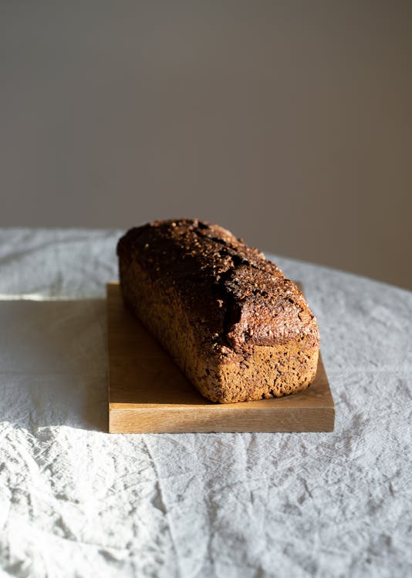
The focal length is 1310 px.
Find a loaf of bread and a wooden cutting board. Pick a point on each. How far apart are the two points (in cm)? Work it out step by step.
Loaf of bread: pixel (219, 310), depth ≈ 115.3 cm
Wooden cutting board: pixel (180, 401), depth ≈ 115.7 cm
Offset across the image ≈ 8.8 cm
Depth offset = 115.7 - 115.3 = 0.4 cm
Distance = √(offset across the image² + depth offset²) = √(8.8² + 0.4²) = 8.8 cm
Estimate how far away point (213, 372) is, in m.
1.139
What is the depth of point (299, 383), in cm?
117.8
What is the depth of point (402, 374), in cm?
128.1
